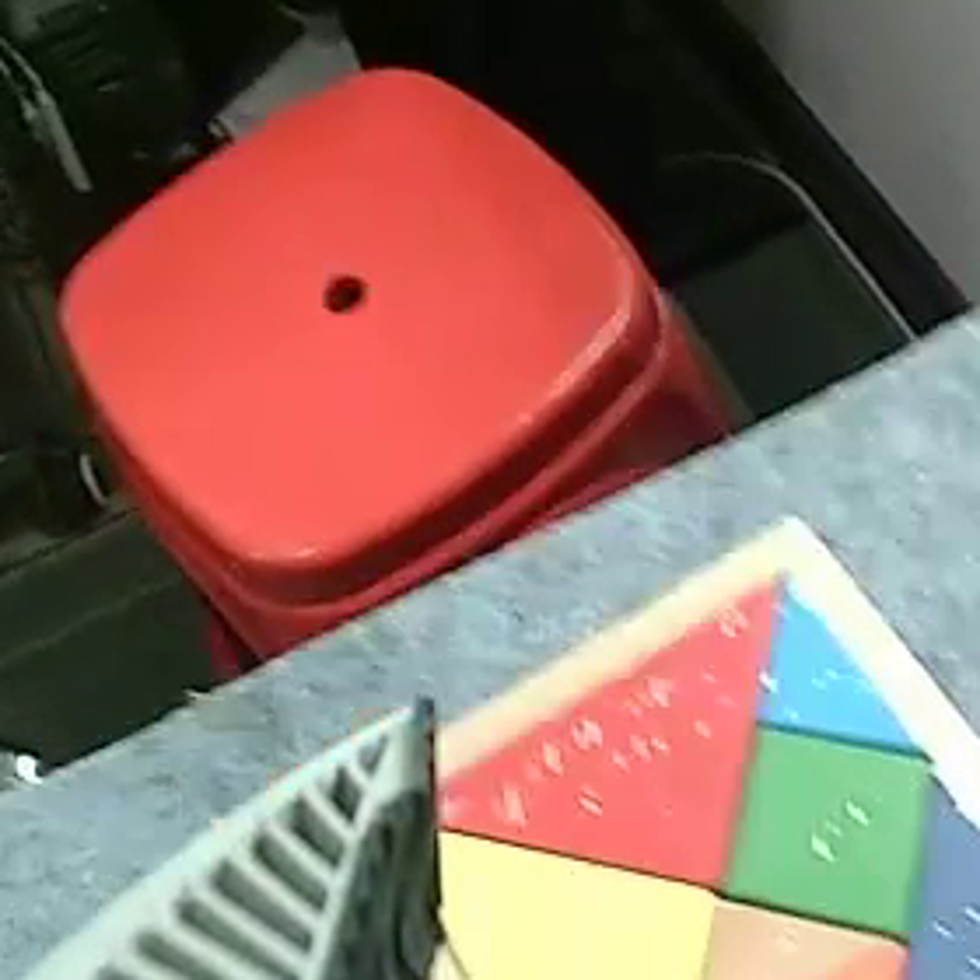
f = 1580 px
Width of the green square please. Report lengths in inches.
1.2 inches
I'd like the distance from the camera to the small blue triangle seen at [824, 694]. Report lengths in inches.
10.9 inches
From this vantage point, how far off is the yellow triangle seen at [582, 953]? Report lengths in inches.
10.4 inches
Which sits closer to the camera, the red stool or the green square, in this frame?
The green square
